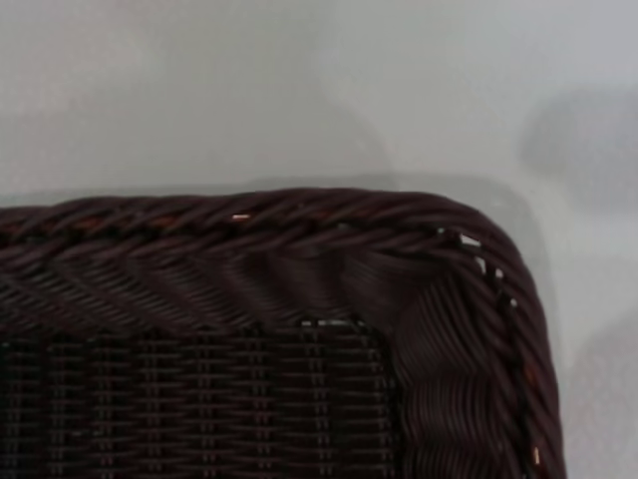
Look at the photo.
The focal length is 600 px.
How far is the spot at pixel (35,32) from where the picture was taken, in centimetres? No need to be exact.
About 30 centimetres.
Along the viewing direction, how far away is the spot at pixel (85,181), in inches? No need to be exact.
Close to 11 inches.
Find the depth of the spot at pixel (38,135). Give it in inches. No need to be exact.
The depth is 12 inches.
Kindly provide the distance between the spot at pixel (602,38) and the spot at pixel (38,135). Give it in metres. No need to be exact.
Approximately 0.27 metres.
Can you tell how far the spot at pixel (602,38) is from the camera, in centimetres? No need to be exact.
Estimated at 29 centimetres.
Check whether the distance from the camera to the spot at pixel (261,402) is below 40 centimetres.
yes
